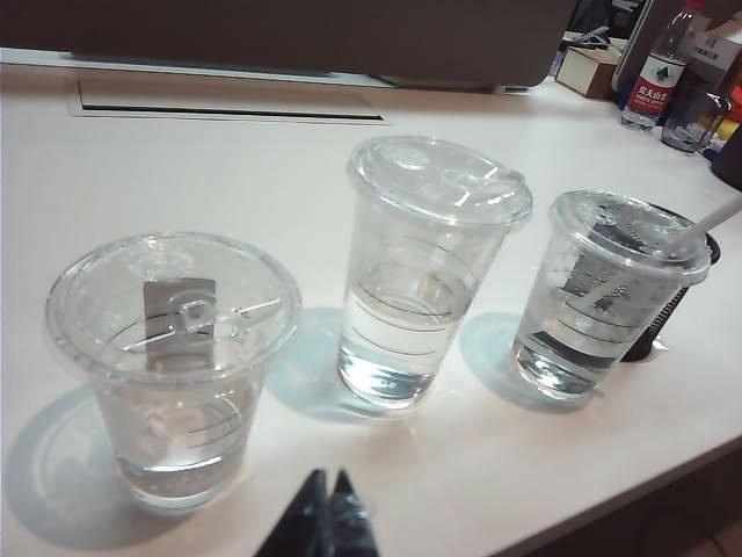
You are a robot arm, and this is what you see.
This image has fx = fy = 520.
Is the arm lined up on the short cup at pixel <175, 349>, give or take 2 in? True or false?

false

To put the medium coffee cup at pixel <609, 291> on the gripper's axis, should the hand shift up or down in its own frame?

down

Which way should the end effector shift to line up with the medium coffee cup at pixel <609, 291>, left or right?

right

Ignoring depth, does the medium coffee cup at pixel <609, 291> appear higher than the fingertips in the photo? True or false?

true

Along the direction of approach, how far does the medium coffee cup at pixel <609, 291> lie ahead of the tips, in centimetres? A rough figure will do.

20 cm

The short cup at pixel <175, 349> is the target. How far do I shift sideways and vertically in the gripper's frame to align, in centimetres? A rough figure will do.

left: 7 cm, then down: 5 cm

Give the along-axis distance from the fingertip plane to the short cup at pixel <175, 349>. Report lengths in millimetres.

104 mm

